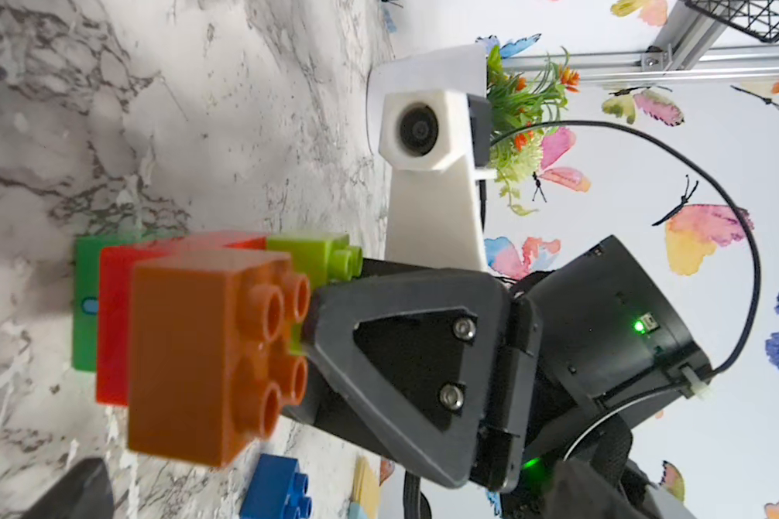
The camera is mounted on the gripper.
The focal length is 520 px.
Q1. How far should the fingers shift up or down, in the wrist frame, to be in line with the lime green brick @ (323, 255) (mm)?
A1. 4 millimeters up relative to the gripper axis.

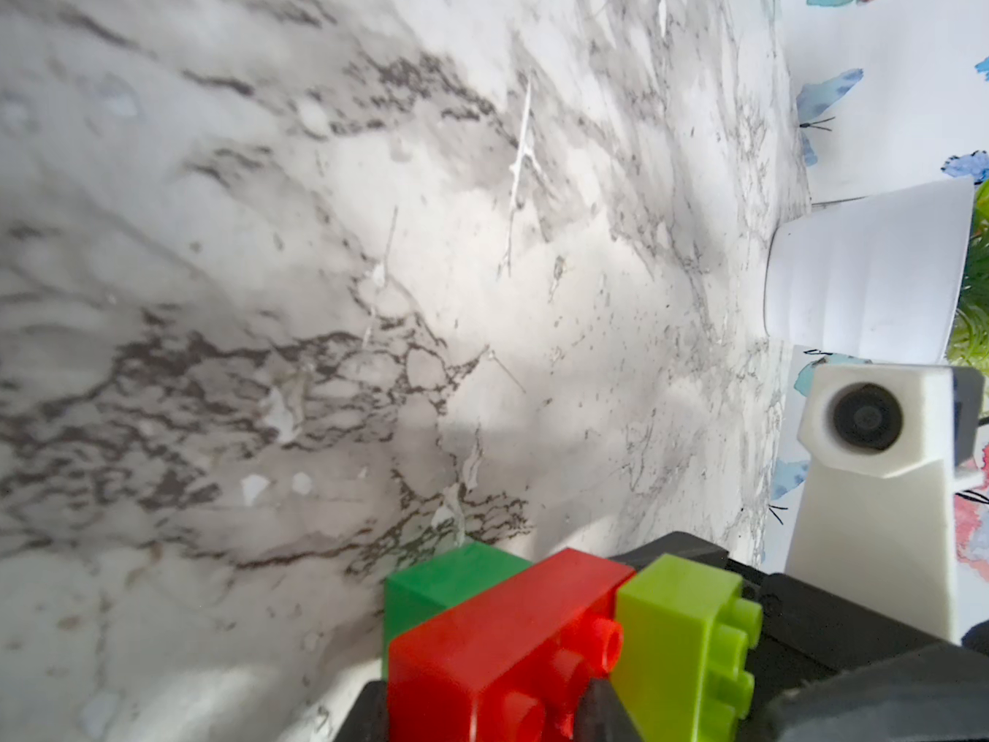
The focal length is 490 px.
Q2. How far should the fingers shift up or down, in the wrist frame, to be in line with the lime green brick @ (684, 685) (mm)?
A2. 8 millimeters up relative to the gripper axis.

